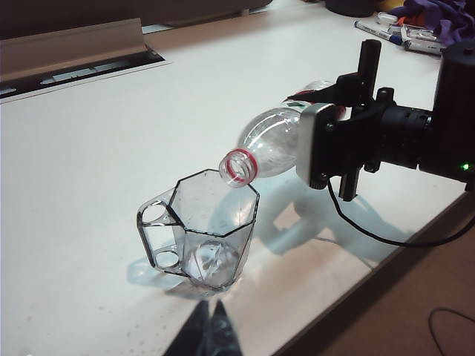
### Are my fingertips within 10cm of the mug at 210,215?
No.

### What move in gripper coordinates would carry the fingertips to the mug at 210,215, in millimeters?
The fingertips will meet the mug at 210,215 after a gripper-frame move of 27mm left, 118mm down and 215mm forward.

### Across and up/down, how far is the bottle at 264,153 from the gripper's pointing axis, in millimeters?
The sideways and vertical offset from the gripper's axis to the bottle at 264,153 is 26mm right and 51mm down.

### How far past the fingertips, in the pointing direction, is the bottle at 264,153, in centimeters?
The axial distance from the jaws to the bottle at 264,153 is 21.8cm.

